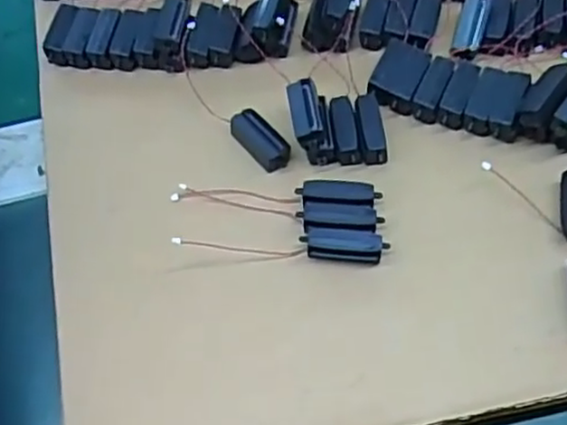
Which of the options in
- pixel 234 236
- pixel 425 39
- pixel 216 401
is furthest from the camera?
pixel 425 39

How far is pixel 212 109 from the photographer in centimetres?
29.0

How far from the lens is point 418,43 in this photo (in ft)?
0.977

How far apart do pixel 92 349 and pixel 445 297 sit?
0.422 feet

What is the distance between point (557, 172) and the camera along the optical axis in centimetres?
27.2

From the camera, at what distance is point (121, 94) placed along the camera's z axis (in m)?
0.303

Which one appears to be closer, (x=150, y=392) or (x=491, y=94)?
(x=150, y=392)

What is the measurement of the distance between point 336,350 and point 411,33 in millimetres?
141

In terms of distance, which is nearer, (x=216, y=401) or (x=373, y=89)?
(x=216, y=401)

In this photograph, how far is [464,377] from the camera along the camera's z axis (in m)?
0.239

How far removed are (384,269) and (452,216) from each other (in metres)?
0.035

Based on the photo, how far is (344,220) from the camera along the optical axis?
257 mm

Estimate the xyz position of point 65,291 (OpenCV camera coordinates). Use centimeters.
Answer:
(-8.3, 3.0, 26.0)

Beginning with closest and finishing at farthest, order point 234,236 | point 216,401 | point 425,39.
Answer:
1. point 216,401
2. point 234,236
3. point 425,39

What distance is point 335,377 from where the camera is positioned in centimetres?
24.0

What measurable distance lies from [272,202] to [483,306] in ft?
0.289

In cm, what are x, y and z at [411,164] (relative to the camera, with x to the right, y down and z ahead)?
(5.1, -1.9, 27.9)

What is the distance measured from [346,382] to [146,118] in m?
0.139

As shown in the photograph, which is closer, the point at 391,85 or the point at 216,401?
the point at 216,401

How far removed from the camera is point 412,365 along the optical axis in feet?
0.789

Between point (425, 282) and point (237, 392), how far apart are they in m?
0.078

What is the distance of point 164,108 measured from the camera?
295 millimetres

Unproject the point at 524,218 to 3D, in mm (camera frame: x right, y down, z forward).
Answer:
(91, 2, 265)
